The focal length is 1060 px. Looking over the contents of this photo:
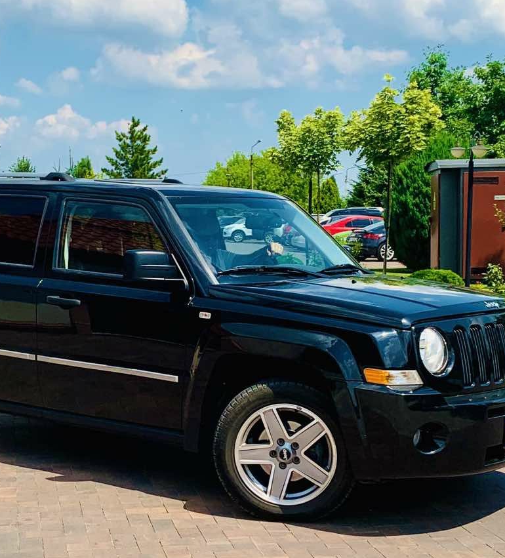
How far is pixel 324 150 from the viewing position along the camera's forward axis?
47.5m

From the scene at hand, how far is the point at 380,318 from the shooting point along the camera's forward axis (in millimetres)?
5716

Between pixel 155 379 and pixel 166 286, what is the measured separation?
0.57 meters

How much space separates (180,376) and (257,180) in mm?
66038

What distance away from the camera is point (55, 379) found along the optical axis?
22.5 feet

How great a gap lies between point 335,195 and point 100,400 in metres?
63.1

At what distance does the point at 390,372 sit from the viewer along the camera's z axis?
5.62m

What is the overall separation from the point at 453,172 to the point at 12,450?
21.1m

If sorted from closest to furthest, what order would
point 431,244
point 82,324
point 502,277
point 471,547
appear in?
point 471,547 < point 82,324 < point 502,277 < point 431,244

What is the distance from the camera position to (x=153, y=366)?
6413 mm

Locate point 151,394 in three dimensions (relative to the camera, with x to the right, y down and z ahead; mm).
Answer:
(-618, 704, 6437)

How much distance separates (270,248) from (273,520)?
1778 mm

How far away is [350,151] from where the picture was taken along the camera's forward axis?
34.4 meters

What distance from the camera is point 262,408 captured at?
598cm

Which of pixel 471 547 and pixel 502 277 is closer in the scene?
pixel 471 547

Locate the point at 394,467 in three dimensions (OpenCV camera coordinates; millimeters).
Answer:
(758, 1010, 5670)

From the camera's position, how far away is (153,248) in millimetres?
6601

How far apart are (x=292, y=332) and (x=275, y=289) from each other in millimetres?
412

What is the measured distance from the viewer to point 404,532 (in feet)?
19.2

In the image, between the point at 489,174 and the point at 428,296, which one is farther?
the point at 489,174

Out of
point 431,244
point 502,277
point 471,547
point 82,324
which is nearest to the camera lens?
point 471,547

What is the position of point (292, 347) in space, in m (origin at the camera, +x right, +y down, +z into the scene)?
(0.22, 0.38, 5.86)

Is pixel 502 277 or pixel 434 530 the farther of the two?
pixel 502 277
